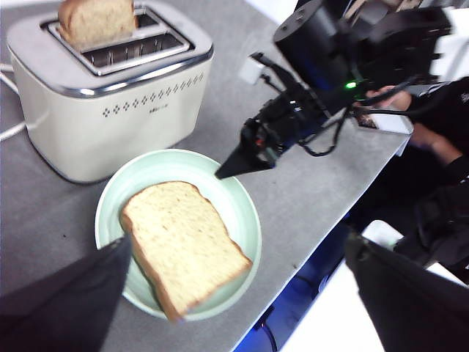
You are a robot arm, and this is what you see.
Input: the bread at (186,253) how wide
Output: ~12.2 centimetres
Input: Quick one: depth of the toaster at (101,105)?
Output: ~37.9 centimetres
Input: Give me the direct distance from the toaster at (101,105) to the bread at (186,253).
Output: ~20.1 centimetres
